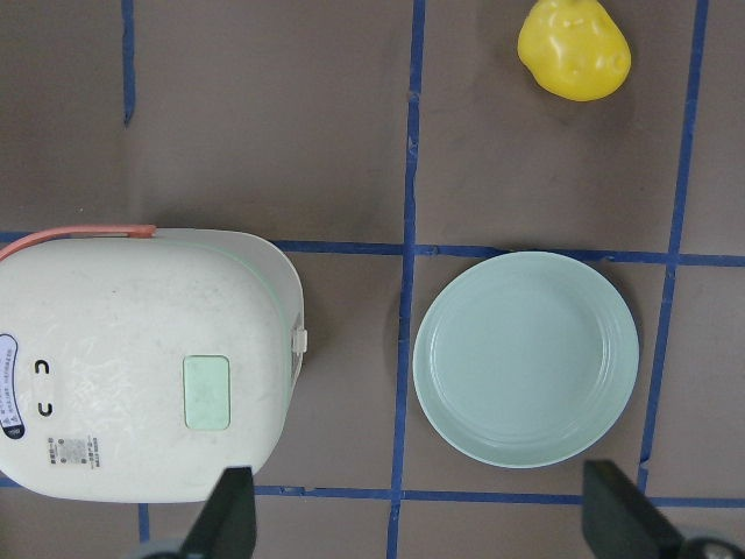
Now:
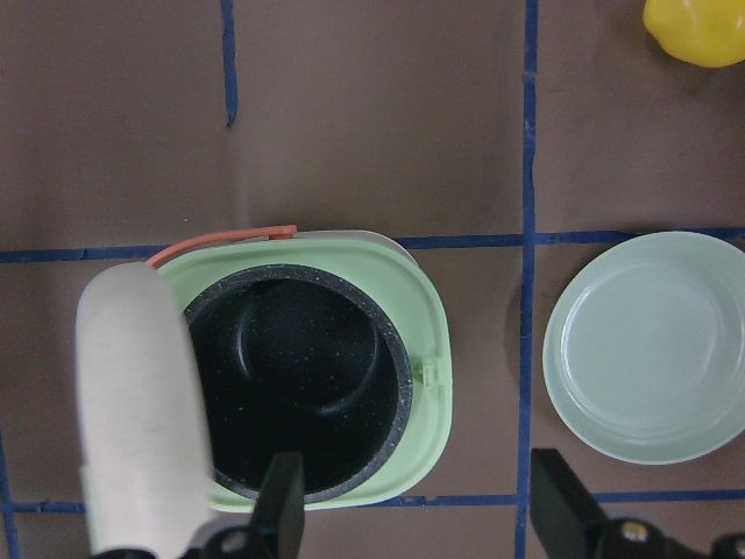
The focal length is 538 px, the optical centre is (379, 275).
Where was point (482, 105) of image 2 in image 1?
[368, 120]
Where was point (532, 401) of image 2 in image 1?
[407, 401]
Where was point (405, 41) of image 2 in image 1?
[298, 54]
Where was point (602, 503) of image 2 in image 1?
[469, 501]
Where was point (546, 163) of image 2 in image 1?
[427, 179]
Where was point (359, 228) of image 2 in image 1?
[248, 229]
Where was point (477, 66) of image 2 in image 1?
[365, 83]
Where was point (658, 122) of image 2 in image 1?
[532, 148]
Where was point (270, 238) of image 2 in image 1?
[128, 235]
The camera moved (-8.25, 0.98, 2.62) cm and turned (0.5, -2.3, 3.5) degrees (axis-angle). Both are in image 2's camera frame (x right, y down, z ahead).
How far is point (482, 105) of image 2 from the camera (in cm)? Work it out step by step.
Same point in image 1: (368, 120)
Lens distortion: small
Without the rotation = (368, 120) rotated by (-0.5, 2.3, -3.5) degrees = (380, 125)
Disparity in x = 380 − 482 = -102 px
Pixels from centre = 380 − 379 = 1 px
Depth = (focal length × move right − pixels from centre × move ahead) ÷ disparity = (538 × (-8.25) − 1 × 2.62) ÷ (-102) = (-4438.5 − 2.62) ÷ (-102) = -4441.12 ÷ (-102) = 43.5 cm
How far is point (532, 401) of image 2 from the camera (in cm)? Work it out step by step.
Same point in image 1: (407, 401)
Lens distortion: small
Without the rotation = (407, 401) rotated by (-0.5, 2.3, -3.5) degrees = (437, 404)
Disparity in x = 437 − 532 = -95 px
Pixels from centre = 437 − 379 = 58 px
Depth = (focal length × move right − pixels from centre × move ahead) ÷ disparity = (538 × (-8.25) − 58 × 2.62) ÷ (-95) = (-4438.5 − 151.96) ÷ (-95) = -4590.46 ÷ (-95) = 48.3 cm
